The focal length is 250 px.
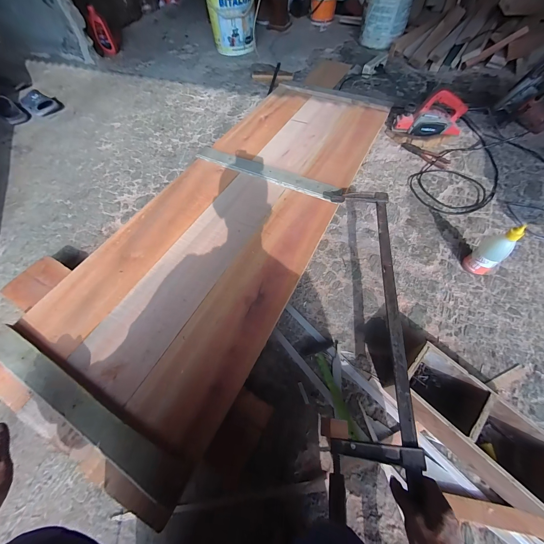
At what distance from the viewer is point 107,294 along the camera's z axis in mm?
660

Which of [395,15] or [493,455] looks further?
[395,15]

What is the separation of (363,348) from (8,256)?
1191 millimetres

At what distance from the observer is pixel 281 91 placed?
4.213 feet

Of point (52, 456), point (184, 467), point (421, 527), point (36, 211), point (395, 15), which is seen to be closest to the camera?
point (421, 527)

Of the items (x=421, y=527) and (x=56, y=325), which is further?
(x=56, y=325)

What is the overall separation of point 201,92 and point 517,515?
1.954 metres

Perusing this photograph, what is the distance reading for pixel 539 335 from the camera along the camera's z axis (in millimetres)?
662

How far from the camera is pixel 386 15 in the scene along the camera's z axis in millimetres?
1416

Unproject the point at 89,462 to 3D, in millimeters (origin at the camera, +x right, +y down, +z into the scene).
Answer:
(-349, 363, 471)

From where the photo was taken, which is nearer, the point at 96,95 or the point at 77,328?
the point at 77,328

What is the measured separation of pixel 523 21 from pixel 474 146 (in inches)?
37.57

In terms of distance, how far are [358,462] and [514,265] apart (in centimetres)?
74.5

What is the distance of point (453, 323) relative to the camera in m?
0.680

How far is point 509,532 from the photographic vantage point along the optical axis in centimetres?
47.0

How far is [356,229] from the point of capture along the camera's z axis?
866 millimetres

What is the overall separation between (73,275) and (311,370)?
70.8 cm

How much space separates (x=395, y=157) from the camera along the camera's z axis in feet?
3.435

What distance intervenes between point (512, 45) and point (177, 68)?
1.920 meters

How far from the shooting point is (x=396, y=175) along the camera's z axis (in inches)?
39.26

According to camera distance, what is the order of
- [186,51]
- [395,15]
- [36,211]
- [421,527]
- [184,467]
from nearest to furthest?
[421,527] < [184,467] < [36,211] < [395,15] < [186,51]

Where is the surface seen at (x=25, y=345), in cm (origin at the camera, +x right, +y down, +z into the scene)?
(-56.7, 16.8, 56.6)

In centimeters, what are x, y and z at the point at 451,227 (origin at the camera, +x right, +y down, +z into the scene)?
(61.7, -15.2, 84.6)
